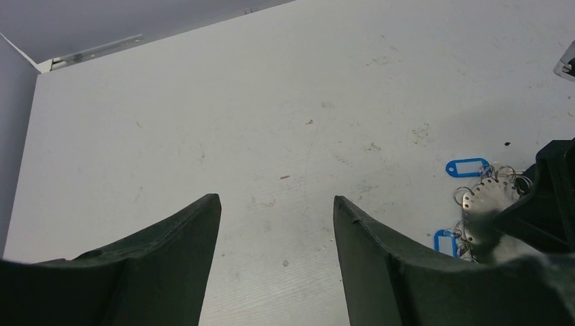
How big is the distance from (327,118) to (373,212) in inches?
5.97

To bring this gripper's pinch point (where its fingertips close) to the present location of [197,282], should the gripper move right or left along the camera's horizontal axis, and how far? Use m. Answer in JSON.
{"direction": "left", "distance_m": 0.029}

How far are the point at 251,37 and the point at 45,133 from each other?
0.386 metres

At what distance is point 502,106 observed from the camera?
15.62 inches

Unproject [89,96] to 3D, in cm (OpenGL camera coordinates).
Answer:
(-34.7, 12.5, -51.4)

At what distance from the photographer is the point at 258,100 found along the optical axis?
1.505 ft

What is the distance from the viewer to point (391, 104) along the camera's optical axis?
423mm

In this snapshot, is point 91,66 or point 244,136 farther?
point 91,66

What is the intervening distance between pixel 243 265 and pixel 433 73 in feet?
1.271

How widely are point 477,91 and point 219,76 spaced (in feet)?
1.297

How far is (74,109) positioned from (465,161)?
2.014 feet

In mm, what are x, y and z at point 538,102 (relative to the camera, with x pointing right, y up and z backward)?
(342, 87, -393)

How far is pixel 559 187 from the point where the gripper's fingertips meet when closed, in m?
0.203

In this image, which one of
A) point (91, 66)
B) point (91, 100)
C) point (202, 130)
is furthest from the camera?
point (91, 66)

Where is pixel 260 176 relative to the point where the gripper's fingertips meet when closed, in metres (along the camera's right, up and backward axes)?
(-0.030, 0.004, -0.247)

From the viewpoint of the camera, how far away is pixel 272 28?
53.6 centimetres

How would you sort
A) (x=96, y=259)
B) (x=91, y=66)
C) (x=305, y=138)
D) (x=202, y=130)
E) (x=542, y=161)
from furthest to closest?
(x=91, y=66), (x=202, y=130), (x=305, y=138), (x=542, y=161), (x=96, y=259)

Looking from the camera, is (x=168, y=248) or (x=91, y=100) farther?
(x=91, y=100)

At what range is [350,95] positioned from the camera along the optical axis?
0.440 m

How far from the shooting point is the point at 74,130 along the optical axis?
480mm

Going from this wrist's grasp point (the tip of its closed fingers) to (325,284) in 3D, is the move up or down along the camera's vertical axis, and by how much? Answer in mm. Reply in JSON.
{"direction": "down", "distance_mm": 113}

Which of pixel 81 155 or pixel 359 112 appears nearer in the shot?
pixel 359 112

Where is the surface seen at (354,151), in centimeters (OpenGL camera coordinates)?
(9.2, 2.1, -39.5)

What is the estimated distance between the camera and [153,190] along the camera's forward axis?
1.339 feet

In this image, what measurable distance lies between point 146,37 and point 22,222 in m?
0.392

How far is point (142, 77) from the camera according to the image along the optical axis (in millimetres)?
518

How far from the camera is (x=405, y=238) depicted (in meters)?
0.088
